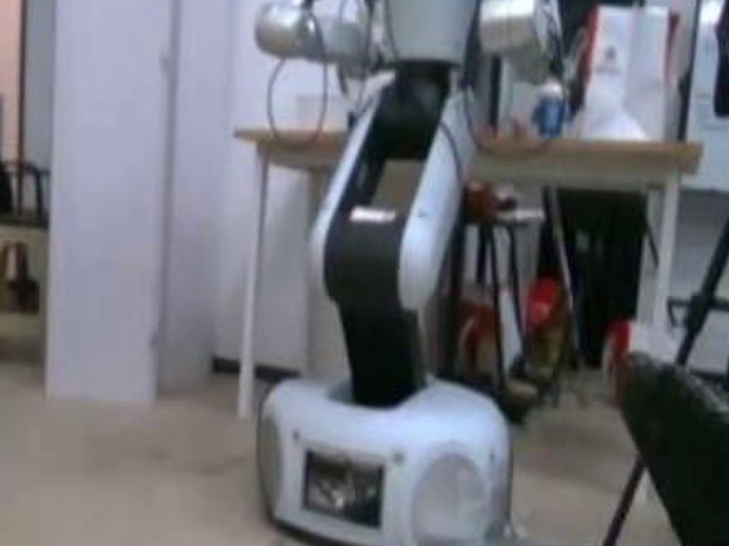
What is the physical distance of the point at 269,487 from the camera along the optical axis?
1461 mm

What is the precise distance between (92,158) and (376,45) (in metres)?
0.86

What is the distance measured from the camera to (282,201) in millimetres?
2406

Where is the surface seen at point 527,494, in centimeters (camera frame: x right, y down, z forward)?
(34.6, 36.4, 182.3)

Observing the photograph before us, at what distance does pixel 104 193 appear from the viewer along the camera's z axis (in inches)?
81.71

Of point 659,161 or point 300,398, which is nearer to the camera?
point 300,398

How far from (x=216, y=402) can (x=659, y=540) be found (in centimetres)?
115.7

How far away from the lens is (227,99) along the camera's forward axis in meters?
2.46

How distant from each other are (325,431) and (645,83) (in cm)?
96.3

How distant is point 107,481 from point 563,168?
1.10 m

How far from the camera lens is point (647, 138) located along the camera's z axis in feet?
6.12

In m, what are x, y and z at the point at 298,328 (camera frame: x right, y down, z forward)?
(-0.202, 0.125, 2.433)

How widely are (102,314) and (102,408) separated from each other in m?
0.19

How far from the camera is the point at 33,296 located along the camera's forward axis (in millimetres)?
2439

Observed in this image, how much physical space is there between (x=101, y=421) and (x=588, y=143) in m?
1.21

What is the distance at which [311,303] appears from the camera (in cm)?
240.7

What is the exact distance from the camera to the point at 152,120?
2064 millimetres

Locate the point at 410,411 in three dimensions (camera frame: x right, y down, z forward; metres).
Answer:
(0.074, 0.180, 1.405)

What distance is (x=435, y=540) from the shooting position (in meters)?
1.37
